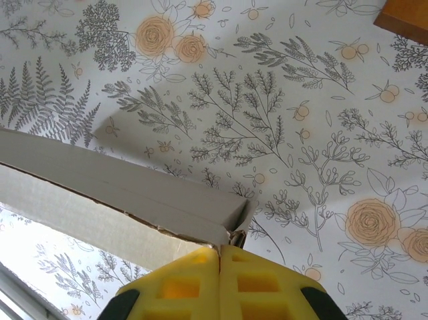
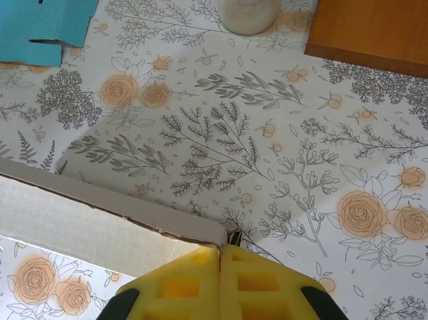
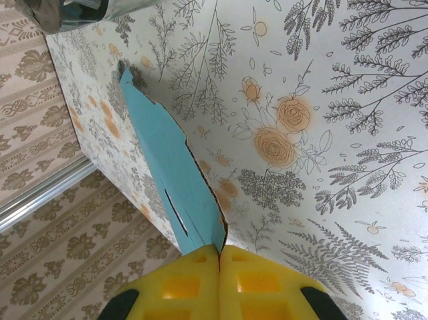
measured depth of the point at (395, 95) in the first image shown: 0.208 m
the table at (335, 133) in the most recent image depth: 0.183 m
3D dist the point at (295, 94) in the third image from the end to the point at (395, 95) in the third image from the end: 0.078 m
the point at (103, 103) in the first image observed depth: 0.270 m
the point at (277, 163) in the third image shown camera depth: 0.238 m
